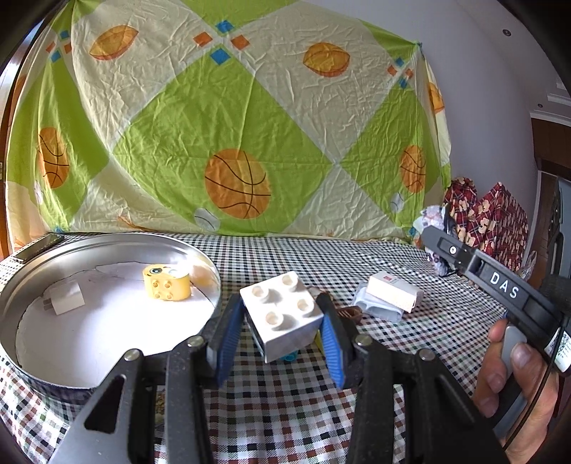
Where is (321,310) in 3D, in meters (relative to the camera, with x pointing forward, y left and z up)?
(0.103, -0.021, -0.033)

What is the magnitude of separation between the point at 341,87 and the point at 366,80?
0.344 ft

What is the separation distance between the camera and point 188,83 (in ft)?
1.153

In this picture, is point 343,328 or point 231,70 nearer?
point 343,328

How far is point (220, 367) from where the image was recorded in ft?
0.227

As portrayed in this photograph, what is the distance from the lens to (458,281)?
1.388 feet

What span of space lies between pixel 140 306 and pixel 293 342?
21.3cm

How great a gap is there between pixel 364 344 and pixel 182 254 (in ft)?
0.839

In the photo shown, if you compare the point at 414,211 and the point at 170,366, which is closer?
the point at 170,366

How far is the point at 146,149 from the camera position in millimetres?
379

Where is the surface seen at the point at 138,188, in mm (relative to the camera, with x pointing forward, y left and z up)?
(419, 327, 128)

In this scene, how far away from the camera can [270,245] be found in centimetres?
50.7

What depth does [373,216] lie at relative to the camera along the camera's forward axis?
0.608 metres

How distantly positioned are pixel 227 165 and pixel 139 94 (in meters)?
0.280

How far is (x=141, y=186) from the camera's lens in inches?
16.44

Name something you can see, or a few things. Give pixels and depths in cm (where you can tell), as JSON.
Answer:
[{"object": "yellow cheese-shaped toy", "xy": [166, 284], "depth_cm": 23.2}, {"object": "round metal tin", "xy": [200, 250]}, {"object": "green basketball-print sheet", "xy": [221, 125], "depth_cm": 41.1}, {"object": "checked cloth", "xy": [321, 410], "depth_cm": 13.9}, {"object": "white four-stud building block", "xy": [282, 310], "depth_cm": 9.9}]

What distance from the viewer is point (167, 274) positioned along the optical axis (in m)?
0.241
